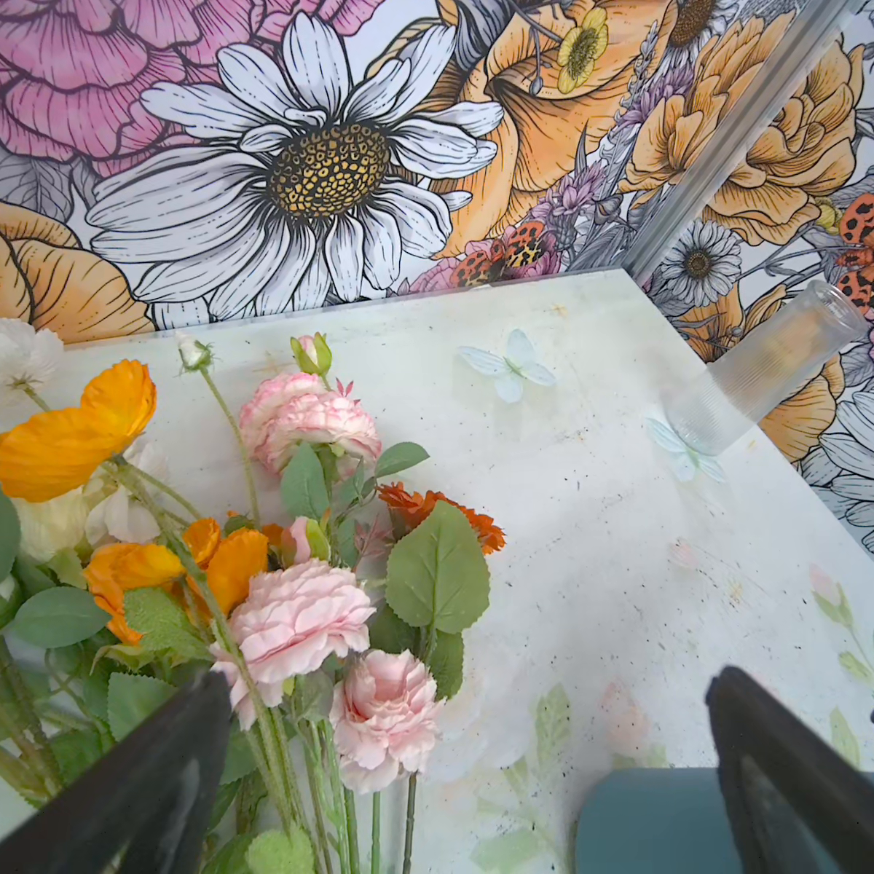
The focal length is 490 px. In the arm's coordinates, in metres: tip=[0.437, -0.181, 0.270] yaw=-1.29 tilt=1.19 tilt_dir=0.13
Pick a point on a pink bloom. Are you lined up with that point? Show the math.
Pink bloom: at (384, 711)
Where the gripper would land if it went straight down: (317, 800)
Offset right in the image: about 0.025 m
Offset up in the image: about 0.035 m
Image right, in the arm's axes = (cos(yaw), sin(yaw)) = (cos(-1.29), sin(-1.29)) = (0.277, -0.961)
Image up, in the arm's axes = (-sin(yaw), cos(yaw)) = (0.961, 0.277)
Move = offset right * image right + offset up * image up = 0.025 * (0.277, -0.961) + 0.035 * (0.961, 0.277) = (0.041, -0.014) m
Target = tip + move = (0.437, -0.181) + (0.041, -0.014) = (0.478, -0.195) m
Distance to move = sqrt(0.041^2 + (-0.014)^2) = 0.043 m
Lined up (within 0.02 m)? 0.043 >= 0.02, so no
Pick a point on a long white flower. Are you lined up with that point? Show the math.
Long white flower: at (278, 216)
Where the gripper would land if it went straight down: (317, 800)
Offset right in the image: about -0.108 m
Offset up in the image: about 0.364 m
Image right, in the arm's axes = (cos(yaw), sin(yaw)) = (cos(-1.29), sin(-1.29)) = (0.277, -0.961)
Image up, in the arm's axes = (-sin(yaw), cos(yaw)) = (0.961, 0.277)
Move = offset right * image right + offset up * image up = -0.108 * (0.277, -0.961) + 0.364 * (0.961, 0.277) = (0.320, 0.205) m
Target = tip + move = (0.437, -0.181) + (0.320, 0.205) = (0.757, 0.024) m
Distance to move = sqrt(0.320^2 + 0.205^2) = 0.380 m
Lined up (within 0.02 m)? 0.380 >= 0.02, so no
